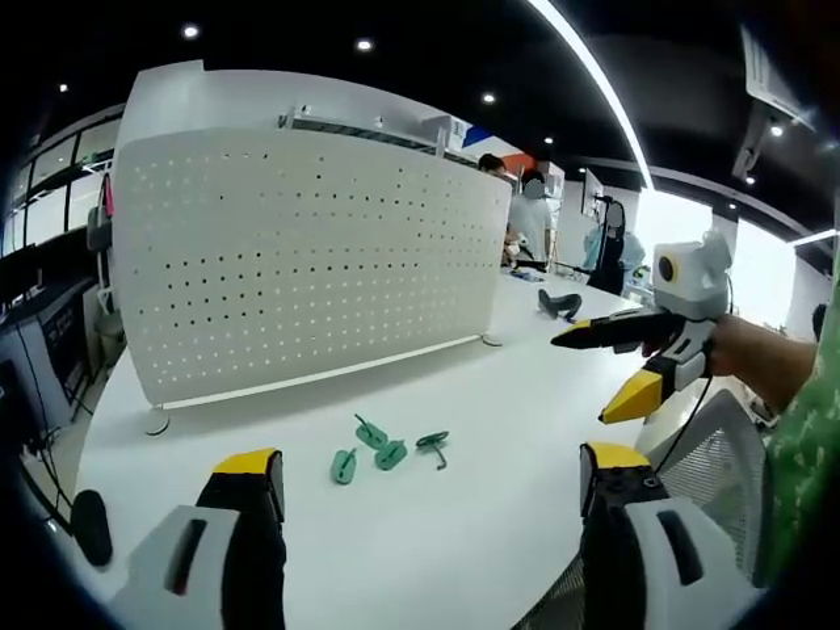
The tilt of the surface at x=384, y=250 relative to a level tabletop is 90 deg.
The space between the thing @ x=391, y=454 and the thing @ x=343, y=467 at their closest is 0.9 inches.
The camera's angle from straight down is 70 deg.
